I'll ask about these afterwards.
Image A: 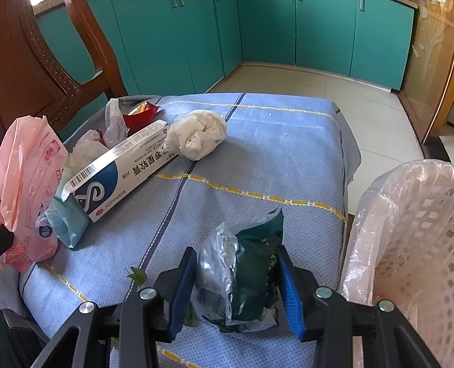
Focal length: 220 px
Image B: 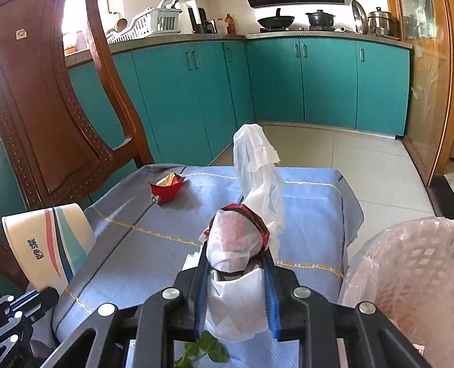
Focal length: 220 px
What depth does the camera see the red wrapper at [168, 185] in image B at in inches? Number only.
13.8
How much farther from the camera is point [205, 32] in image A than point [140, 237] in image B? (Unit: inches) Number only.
28.0
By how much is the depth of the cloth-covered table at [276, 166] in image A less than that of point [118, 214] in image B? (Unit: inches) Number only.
6.3
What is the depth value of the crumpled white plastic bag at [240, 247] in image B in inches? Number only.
3.8
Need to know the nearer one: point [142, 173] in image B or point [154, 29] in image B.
point [142, 173] in image B
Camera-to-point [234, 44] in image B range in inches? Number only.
52.4
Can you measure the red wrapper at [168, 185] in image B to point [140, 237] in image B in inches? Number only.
3.7
